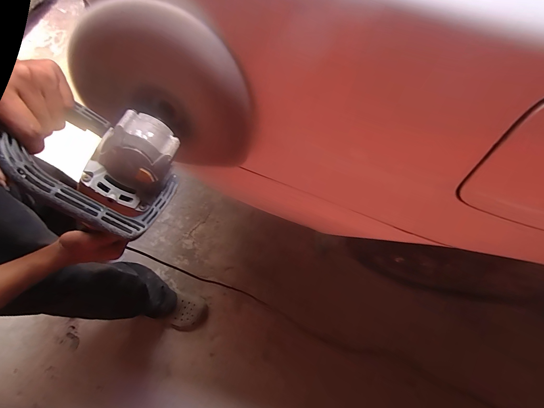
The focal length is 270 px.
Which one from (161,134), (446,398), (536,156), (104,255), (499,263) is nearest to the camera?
(161,134)

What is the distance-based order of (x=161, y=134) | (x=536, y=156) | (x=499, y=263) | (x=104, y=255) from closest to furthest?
(x=161, y=134), (x=536, y=156), (x=104, y=255), (x=499, y=263)

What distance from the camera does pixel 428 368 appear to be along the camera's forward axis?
0.88m

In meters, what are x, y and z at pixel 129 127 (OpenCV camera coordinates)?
(-0.150, -0.080, 0.285)

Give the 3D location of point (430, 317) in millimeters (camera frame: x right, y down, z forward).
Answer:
(525, 381, 928)

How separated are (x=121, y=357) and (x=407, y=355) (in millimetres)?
971

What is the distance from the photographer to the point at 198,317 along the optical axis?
97.2 cm

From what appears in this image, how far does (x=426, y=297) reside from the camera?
94.3cm

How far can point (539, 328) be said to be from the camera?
0.88m

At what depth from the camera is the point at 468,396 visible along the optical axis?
834 millimetres

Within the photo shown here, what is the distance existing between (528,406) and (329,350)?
0.58m

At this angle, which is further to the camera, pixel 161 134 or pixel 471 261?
pixel 471 261

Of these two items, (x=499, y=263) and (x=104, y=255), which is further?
(x=499, y=263)

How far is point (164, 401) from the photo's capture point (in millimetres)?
903

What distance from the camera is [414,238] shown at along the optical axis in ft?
1.57

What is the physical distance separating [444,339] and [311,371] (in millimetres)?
443

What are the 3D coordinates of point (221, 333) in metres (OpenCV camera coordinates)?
(-0.189, 0.473, 0.992)

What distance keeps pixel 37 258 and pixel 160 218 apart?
0.76 m

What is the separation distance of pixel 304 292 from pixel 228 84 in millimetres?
883

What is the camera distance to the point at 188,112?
1.142 feet

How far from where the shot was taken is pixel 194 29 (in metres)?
0.28

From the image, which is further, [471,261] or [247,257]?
[247,257]

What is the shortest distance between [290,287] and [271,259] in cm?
13.1
